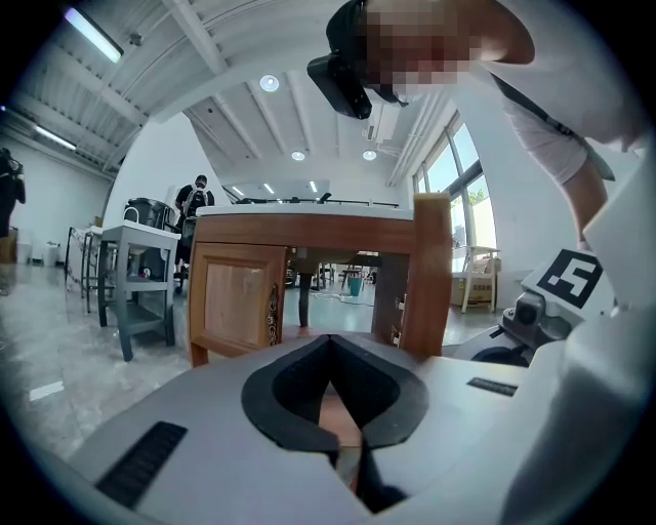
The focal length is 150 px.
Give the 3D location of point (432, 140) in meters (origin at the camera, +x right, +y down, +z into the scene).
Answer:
(3.340, -3.848, 3.636)

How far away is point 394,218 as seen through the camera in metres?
0.309

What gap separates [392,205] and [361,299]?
20.422 feet

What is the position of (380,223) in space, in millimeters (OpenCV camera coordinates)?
(111, -79, 311)

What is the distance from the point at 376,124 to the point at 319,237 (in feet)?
20.033

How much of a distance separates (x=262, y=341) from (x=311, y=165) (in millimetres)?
8509

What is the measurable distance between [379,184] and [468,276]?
22.072ft

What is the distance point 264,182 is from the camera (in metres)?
7.470

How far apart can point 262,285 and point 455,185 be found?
477.7 centimetres

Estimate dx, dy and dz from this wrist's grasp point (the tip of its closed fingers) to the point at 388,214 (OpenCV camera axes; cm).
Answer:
(12.3, -15.1, 20.1)

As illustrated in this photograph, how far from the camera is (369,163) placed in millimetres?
6879

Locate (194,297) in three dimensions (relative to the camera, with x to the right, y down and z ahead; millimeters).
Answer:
(-370, 104, 339)

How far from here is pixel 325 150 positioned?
261.58 inches

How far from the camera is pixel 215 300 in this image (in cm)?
33.5

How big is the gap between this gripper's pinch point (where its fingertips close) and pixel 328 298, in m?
2.156

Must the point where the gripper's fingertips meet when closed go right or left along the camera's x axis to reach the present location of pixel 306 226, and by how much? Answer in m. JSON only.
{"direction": "left", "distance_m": 0.054}

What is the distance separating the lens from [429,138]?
357.2 centimetres

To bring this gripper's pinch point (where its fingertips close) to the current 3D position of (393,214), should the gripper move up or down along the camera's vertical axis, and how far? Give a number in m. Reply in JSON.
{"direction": "up", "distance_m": 0.152}

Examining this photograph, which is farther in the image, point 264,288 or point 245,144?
point 245,144

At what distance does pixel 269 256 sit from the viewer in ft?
1.069

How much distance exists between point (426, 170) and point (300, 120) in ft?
17.535

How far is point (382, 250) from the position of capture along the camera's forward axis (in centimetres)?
30.4

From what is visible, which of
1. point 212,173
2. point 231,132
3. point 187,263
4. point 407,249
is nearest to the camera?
point 407,249

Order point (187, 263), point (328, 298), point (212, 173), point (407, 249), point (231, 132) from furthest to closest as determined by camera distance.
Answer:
point (231, 132), point (212, 173), point (328, 298), point (187, 263), point (407, 249)

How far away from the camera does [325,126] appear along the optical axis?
5255mm

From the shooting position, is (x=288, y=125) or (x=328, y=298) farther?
(x=288, y=125)

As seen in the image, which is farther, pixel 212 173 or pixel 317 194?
pixel 317 194
